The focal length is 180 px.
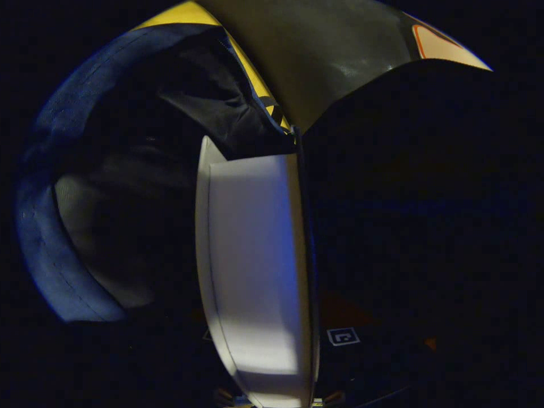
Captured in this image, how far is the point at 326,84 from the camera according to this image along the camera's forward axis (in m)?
0.27

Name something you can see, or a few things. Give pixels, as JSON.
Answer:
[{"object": "dark blue schoolbag", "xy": [41, 226]}, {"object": "book", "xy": [254, 266]}]

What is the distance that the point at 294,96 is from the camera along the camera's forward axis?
0.32 metres

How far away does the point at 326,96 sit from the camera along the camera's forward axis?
0.30 meters

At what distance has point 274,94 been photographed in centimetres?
33.3

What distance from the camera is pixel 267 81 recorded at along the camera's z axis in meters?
0.30

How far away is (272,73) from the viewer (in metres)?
0.27
